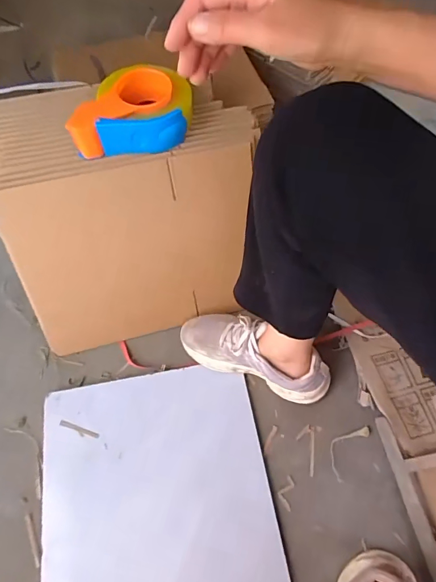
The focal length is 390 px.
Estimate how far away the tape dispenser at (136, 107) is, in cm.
56.5
